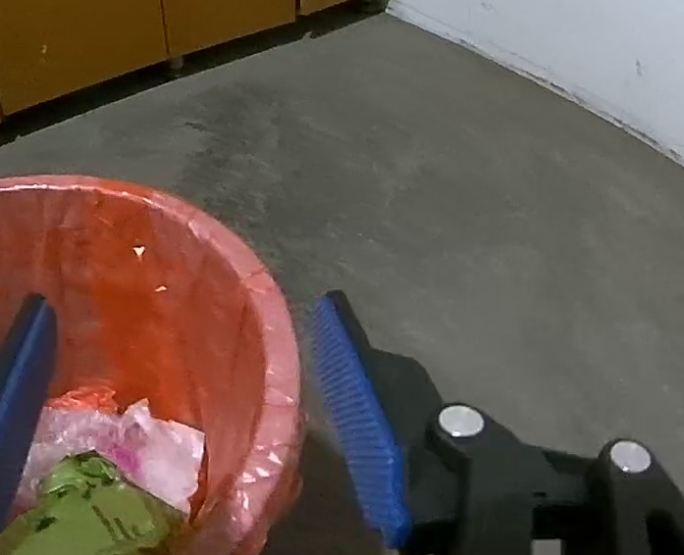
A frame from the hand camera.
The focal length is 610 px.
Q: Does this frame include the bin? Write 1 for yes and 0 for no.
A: 1
